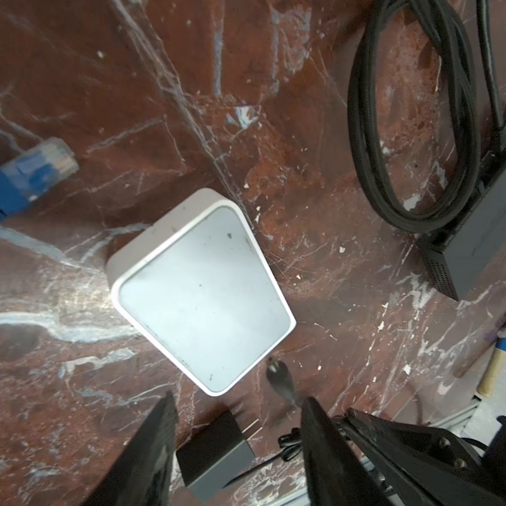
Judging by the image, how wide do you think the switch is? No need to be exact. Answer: 0.07 meters
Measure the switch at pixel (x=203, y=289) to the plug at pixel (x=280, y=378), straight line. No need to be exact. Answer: 0.14 meters
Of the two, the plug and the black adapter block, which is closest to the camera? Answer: the black adapter block
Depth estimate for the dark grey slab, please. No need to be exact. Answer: 0.27 meters
